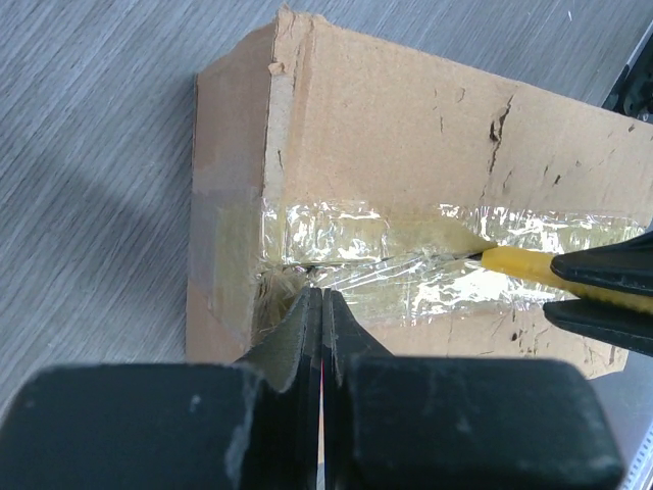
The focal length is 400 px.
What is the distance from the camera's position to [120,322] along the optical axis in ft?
0.680

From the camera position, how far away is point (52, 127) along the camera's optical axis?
178 millimetres

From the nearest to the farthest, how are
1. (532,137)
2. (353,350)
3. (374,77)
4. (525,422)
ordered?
(525,422), (353,350), (374,77), (532,137)

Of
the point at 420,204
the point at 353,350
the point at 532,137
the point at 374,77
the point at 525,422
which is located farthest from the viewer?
the point at 532,137

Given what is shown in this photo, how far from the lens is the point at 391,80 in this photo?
139mm

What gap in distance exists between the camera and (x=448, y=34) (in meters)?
0.277

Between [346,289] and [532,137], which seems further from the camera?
[532,137]

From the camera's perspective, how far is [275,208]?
13.1 centimetres

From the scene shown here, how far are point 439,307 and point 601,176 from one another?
0.125 meters

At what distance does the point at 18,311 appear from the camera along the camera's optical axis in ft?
0.606

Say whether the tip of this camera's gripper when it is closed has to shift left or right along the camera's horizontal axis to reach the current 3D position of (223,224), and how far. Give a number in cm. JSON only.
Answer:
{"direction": "left", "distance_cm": 3.8}

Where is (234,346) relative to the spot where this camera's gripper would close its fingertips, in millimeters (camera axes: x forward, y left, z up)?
(3, 32, -19)

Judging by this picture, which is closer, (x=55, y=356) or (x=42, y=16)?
(x=42, y=16)

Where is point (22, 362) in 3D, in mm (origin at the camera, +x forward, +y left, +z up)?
(189, 145, -55)

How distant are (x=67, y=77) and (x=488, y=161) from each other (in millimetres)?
190

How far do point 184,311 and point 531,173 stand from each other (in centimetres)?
19.3

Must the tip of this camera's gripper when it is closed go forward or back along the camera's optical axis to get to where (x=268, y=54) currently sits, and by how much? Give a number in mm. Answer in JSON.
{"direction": "back", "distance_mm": 31}

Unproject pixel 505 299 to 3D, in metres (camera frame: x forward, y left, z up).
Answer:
(0.200, -0.089, -0.026)

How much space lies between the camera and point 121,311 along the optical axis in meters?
0.207

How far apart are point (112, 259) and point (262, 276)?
0.357 feet

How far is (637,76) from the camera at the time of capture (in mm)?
391

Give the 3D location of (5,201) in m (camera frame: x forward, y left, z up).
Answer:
(0.175, 0.142, 0.020)

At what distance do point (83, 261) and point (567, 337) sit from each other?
0.887 ft

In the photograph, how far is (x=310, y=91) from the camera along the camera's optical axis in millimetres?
125

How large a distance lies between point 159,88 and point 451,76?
5.44 inches

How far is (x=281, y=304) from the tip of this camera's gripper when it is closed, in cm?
1.6

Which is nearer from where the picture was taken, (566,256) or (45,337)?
(566,256)
